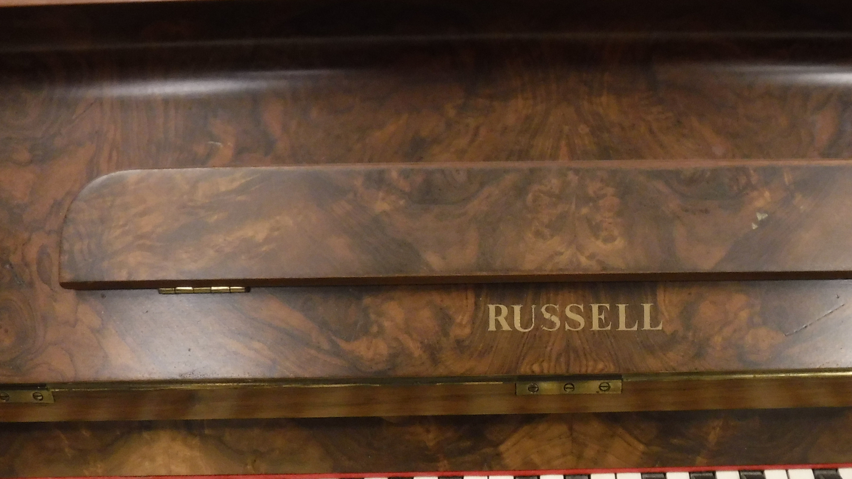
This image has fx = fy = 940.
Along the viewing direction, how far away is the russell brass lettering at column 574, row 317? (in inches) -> From the viewpoint of this photo, the russell brass lettering at column 574, row 317 is 19.9 inches away.
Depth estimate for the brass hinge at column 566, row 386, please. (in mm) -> The brass hinge at column 566, row 386 appears at a camera distance of 513 millimeters.
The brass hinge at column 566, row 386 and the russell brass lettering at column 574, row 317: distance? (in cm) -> The russell brass lettering at column 574, row 317 lies at a distance from the brass hinge at column 566, row 386 of about 3.9 centimeters.
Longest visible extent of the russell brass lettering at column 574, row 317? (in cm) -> The longest measurement of the russell brass lettering at column 574, row 317 is around 9.3 centimeters.
